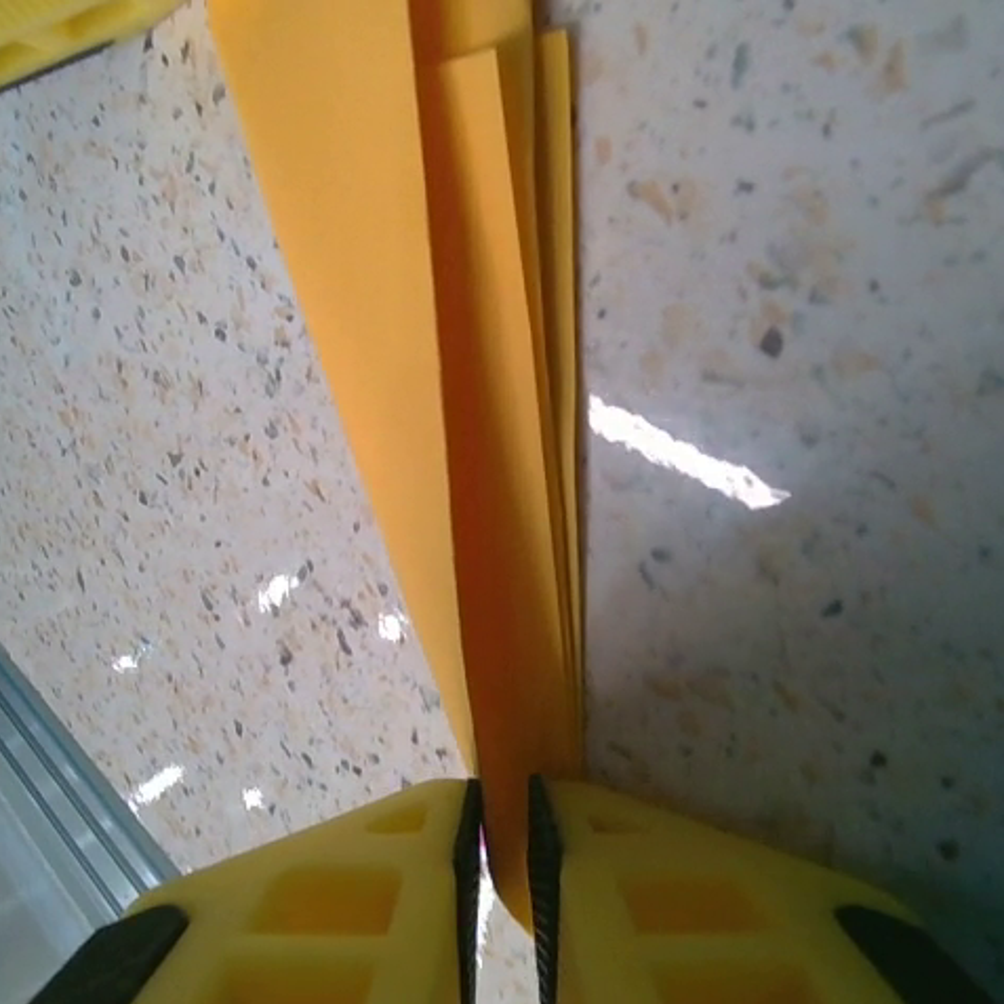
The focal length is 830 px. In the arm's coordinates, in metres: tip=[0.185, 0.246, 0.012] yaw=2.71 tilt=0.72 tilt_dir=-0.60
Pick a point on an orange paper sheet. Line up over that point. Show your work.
Orange paper sheet: at (409, 121)
Spot straight below the gripper: (505, 819)
Error right in the image ~ -0.012 m
Error up in the image ~ 0.073 m
Image right, in the arm's axes = (cos(yaw), sin(yaw)) = (cos(2.71), sin(2.71)) = (-0.908, 0.418)
Image up, in the arm's axes = (-sin(yaw), cos(yaw)) = (-0.418, -0.908)
Move = error right * image right + error up * image up = -0.012 * (-0.908, 0.418) + 0.073 * (-0.418, -0.908) = (-0.020, -0.071) m
Target = tip + move = (0.185, 0.246) + (-0.020, -0.071) = (0.165, 0.175) m
Distance to move = sqrt((-0.020)**2 + (-0.071)**2) = 0.074 m
Already lined up (within 0.02 m)? 0.074 >= 0.02, so no
